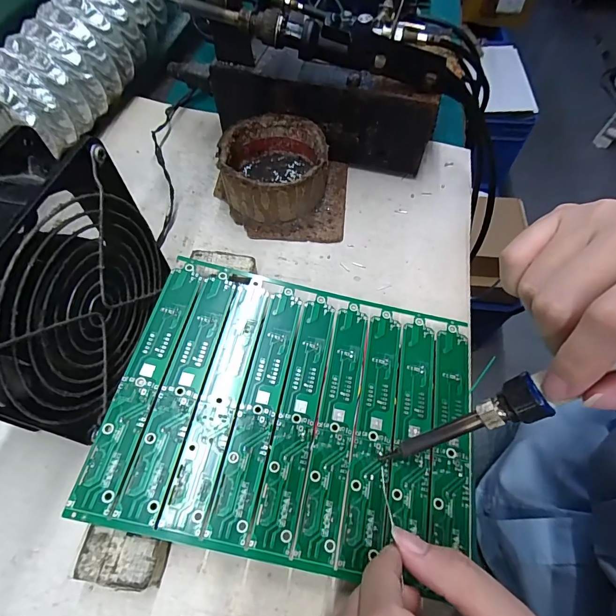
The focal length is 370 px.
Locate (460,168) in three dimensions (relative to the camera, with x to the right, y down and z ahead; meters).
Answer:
(0.135, -0.124, 0.332)

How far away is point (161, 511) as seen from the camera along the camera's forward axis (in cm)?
17.7

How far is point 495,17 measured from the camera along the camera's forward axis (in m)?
1.153

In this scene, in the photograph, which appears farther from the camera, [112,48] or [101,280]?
[112,48]

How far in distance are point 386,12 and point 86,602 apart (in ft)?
1.402

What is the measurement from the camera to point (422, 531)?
0.614 ft

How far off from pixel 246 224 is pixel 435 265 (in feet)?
0.493

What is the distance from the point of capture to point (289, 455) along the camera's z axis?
0.644ft

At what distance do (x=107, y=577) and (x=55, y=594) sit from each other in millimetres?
38

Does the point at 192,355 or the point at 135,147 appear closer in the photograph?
the point at 192,355

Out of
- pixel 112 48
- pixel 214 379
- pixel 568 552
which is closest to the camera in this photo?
pixel 214 379

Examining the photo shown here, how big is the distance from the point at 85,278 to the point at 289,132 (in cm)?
21.0

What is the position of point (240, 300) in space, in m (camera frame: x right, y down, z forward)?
(-0.042, -0.005, 0.233)

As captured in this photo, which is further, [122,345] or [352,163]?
[352,163]

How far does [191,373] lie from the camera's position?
208 mm

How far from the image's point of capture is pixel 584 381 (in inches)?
5.41

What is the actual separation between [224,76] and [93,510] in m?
0.303

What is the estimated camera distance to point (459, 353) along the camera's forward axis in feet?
0.763

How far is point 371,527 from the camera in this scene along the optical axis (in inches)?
7.32

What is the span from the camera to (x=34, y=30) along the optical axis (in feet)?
0.969

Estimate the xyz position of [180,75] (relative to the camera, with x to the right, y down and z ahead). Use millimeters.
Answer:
(-109, -199, 320)

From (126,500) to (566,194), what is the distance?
70.47 inches

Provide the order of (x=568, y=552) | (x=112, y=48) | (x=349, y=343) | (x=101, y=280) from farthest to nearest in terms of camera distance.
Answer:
(x=112, y=48)
(x=568, y=552)
(x=349, y=343)
(x=101, y=280)
